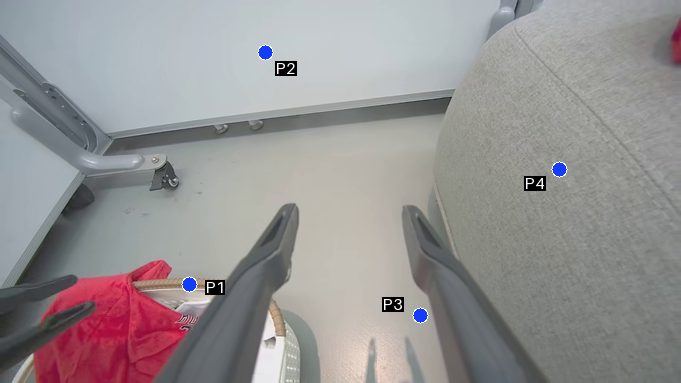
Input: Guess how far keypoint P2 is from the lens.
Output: ~52.0 centimetres
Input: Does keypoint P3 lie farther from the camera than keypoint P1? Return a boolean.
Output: true
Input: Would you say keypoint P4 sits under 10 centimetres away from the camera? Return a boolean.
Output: false
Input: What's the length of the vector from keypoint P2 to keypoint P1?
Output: ~44.3 centimetres
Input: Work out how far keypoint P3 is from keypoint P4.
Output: ~30.9 centimetres
